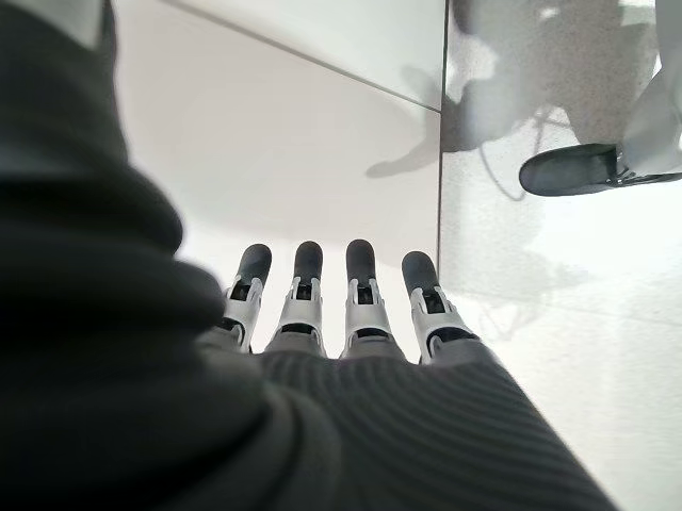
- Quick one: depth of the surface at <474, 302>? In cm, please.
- 51.8 cm
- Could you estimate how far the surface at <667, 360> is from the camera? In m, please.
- 0.391 m
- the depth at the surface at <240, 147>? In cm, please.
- 18.9 cm
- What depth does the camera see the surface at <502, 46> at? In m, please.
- 0.428 m
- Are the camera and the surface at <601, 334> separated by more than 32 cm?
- yes
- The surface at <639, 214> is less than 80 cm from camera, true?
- yes
